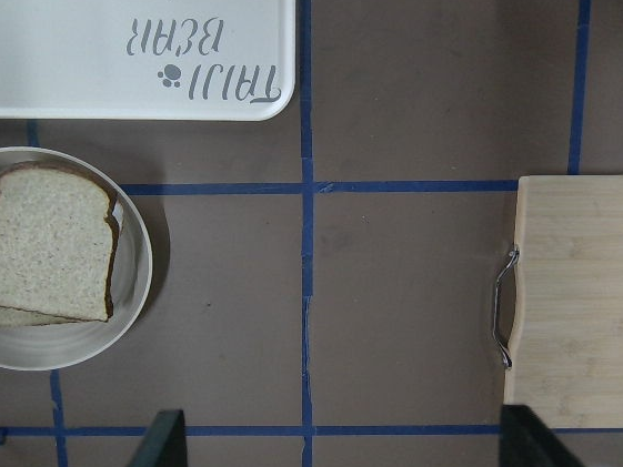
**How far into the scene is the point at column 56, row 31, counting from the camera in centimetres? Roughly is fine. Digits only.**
44

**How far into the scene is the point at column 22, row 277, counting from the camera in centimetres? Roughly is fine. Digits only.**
45

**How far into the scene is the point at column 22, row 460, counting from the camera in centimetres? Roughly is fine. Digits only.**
51

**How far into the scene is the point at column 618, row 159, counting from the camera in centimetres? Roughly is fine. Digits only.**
46

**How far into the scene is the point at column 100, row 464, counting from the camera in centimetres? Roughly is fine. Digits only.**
51

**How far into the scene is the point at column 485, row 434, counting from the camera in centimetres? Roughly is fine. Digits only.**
51

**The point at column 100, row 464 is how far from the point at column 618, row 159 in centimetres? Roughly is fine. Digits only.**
57

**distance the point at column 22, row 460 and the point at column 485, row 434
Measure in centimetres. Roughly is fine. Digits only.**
46

